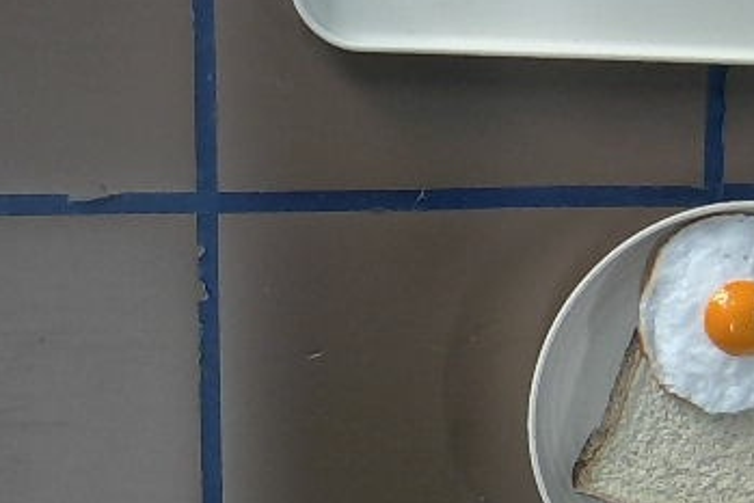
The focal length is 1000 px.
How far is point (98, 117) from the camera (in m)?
0.461
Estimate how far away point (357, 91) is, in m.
0.463
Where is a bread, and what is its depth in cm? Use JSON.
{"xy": [722, 476], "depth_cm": 47.5}
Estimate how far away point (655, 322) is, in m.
0.459
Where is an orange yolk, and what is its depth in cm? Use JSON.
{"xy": [742, 309], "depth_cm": 44.7}
